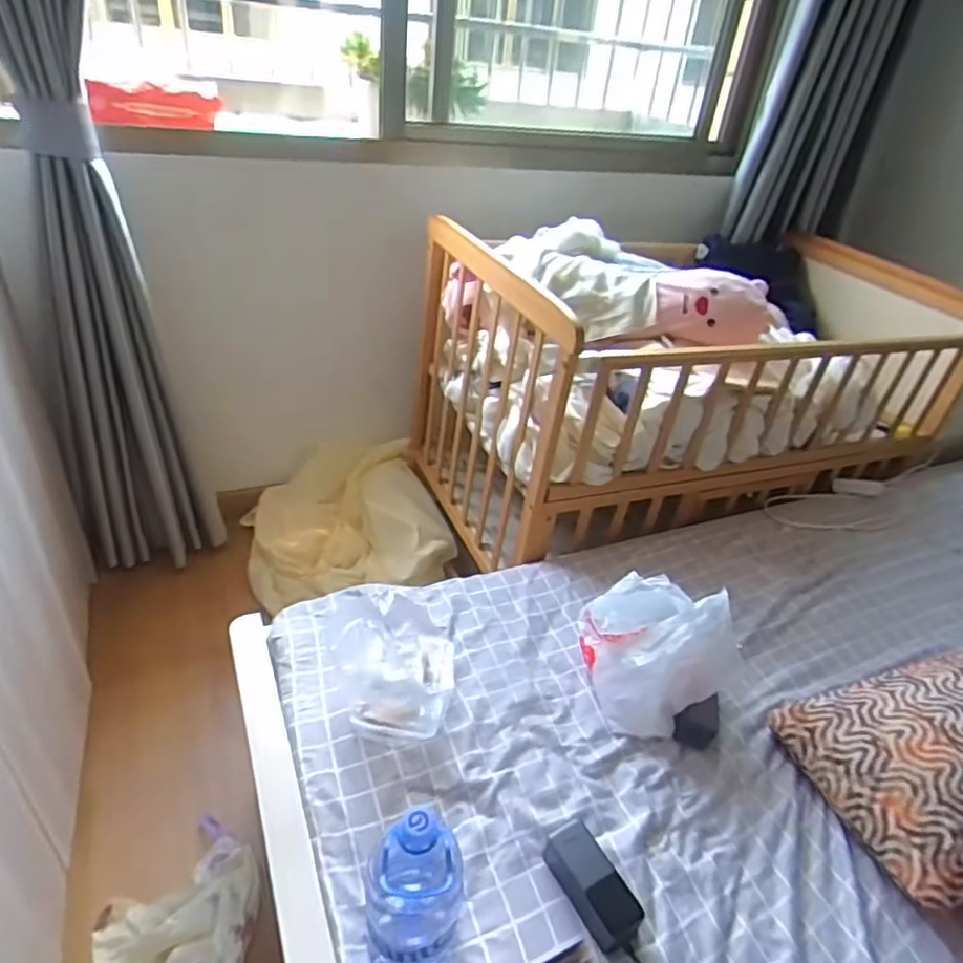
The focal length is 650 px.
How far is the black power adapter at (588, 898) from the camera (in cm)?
78.5
